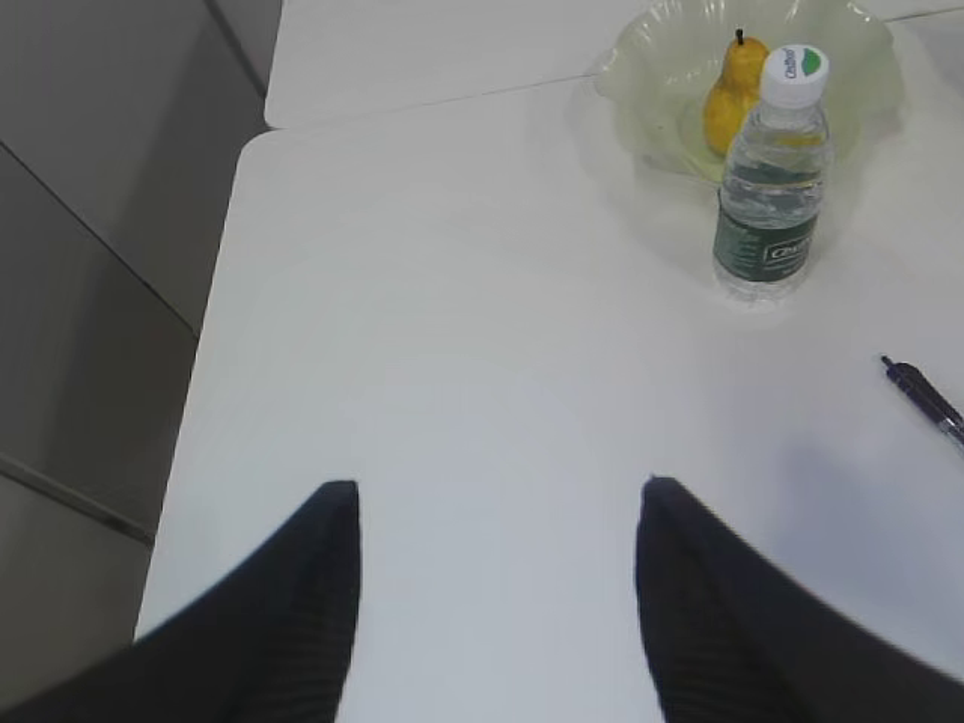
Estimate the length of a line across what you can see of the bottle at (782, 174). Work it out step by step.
Actual size ≈ 5.4 cm
Endpoints: (727, 162), (822, 183)
Size in the image = √((822 − 727)² + (183 − 162)²) = 97 px
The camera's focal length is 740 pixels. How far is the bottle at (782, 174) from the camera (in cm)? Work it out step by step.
Distance from the camera = focal length × actual size ÷ size in the image = 740 × 5.4 ÷ 97 = 41.2 cm
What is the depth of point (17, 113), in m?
0.95
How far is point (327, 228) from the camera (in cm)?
63.6
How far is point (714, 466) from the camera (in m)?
0.46
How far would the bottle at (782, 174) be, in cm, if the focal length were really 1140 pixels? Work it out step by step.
Distance from the camera = focal length × actual size ÷ size in the image = 1140 × 5.4 ÷ 97 = 63.5 cm
